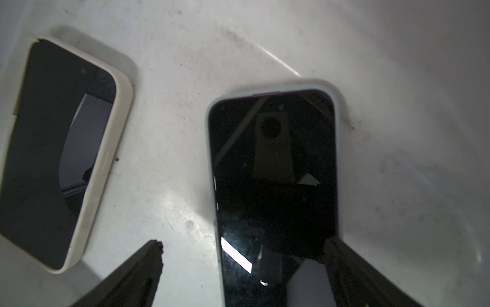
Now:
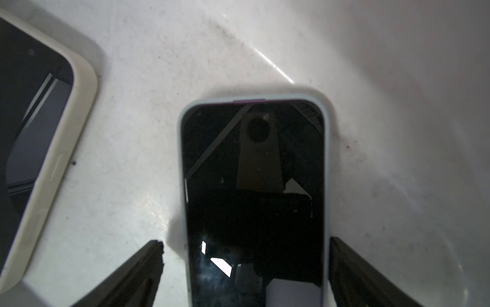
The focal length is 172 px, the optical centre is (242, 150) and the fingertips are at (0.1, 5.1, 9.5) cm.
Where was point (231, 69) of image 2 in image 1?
[243, 68]
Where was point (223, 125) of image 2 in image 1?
[243, 116]
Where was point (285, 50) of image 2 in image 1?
[289, 46]
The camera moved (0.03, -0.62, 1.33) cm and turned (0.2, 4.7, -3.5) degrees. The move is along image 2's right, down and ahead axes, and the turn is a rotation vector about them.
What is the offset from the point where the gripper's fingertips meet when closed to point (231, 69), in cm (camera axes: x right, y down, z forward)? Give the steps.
In image 1: (243, 68)
Lens distortion: small
Corrected for the turn = (243, 68) rotated by (-0.2, -4.7, 3.5) degrees = (234, 68)
Disparity in x = 234 - 231 = 3 px, too small to triangulate
Estimated depth ≈ 8.8 cm
Right of the camera ≈ -0.5 cm
Down from the camera ≈ -3.8 cm
From the fingertips = (right, down, depth) - fingertips = (-0.5, -3.8, 8.8) - (0.1, 5.1, 9.5) = (-0.6, -8.9, -0.7) cm
Would the fingertips close on that exact spot? no
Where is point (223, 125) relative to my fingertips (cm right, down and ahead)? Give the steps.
In image 1: (243, 116)
Lens distortion: small
Corrected for the turn = (243, 116) rotated by (-0.2, -4.7, 3.5) degrees = (231, 116)
Disparity in y = 116 - 125 = -9 px, too small to triangulate
Estimated depth ≈ 8.3 cm
Right of the camera = (x - centre x) · depth / focal length = (223 - 242) · 8.3 / 172 = -0.9 cm
Down from the camera = (y - centre y) · depth / focal length = (125 - 150) · 8.3 / 172 = -1.2 cm
From the fingertips = (right, down, depth) - fingertips = (-0.9, -1.2, 8.3) - (0.1, 5.1, 9.5) = (-1.0, -6.3, -1.2) cm
Would the fingertips close on that exact spot? no
